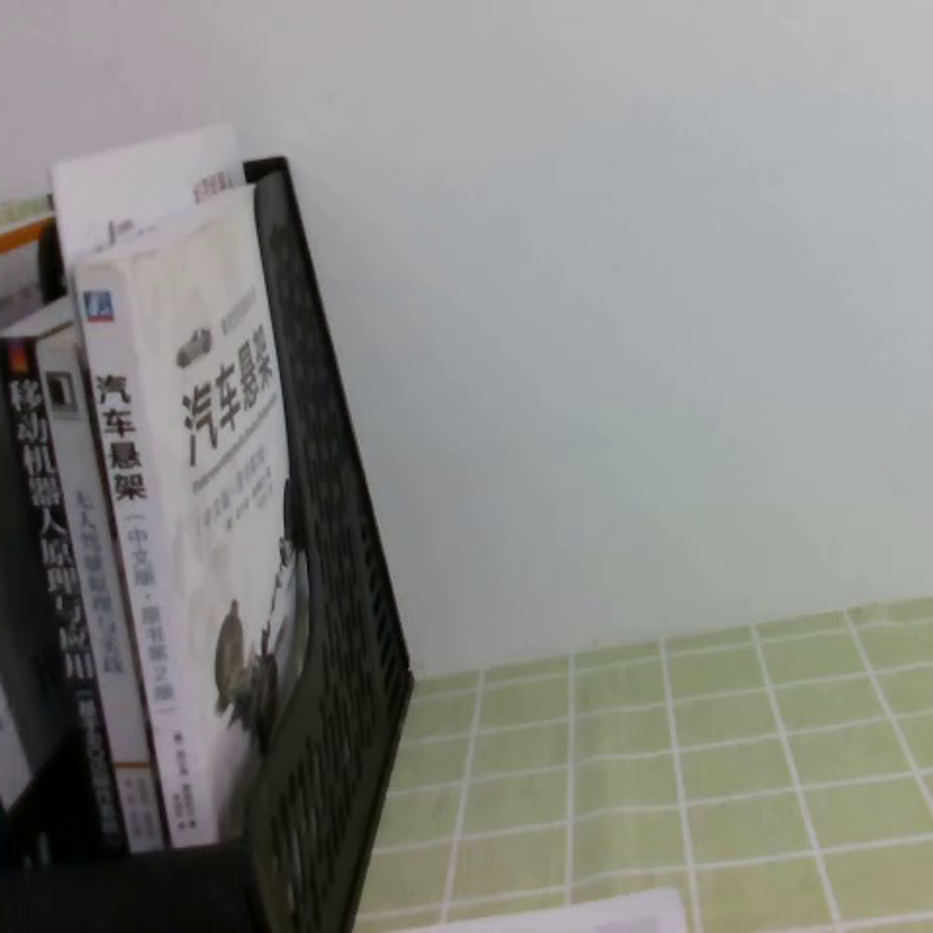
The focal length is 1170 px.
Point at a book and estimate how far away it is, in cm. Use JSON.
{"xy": [177, 331], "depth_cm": 34.2}
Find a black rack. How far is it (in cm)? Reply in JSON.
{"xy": [290, 875], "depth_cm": 38.5}
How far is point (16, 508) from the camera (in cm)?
40.9
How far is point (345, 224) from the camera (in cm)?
52.5
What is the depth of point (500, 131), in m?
0.509
